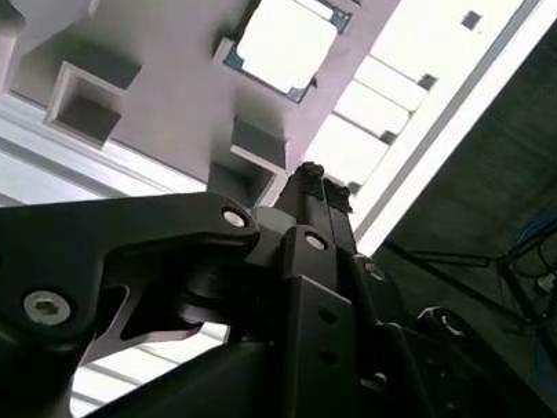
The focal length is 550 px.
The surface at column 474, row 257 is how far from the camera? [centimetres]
132.1 cm
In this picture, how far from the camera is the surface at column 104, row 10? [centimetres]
29.7 cm
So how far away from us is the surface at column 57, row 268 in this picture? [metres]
0.079 m
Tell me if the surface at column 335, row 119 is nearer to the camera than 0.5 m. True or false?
true
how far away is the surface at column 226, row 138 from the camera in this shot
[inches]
13.2 in
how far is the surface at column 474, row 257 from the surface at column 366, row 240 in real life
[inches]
40.7 in
